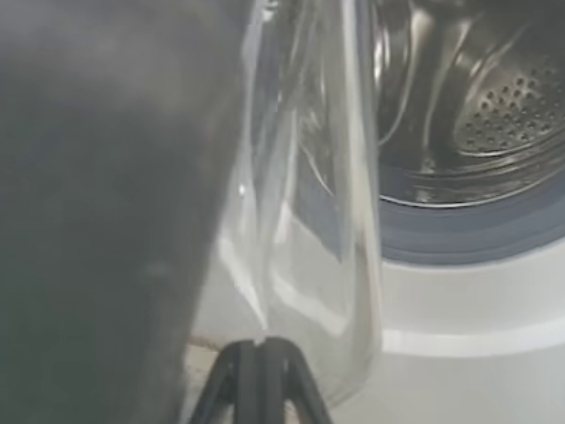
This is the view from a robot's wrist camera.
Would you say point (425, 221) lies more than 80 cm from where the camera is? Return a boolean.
False
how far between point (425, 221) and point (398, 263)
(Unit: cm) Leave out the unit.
4.2
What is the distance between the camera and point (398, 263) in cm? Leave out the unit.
53.6
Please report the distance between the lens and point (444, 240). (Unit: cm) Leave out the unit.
51.2
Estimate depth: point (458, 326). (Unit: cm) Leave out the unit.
54.2
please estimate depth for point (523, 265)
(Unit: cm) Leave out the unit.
50.9
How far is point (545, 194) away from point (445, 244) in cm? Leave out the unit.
8.0
